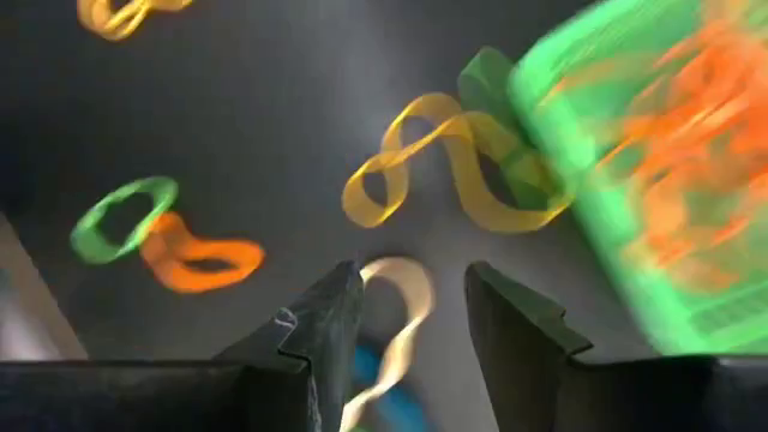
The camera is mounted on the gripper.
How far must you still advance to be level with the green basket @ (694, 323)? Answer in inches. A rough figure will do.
2 inches.
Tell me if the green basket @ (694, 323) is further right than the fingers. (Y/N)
Y.
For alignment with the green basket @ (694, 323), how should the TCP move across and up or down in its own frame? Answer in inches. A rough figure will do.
Right: 5 inches, then down: 2 inches.
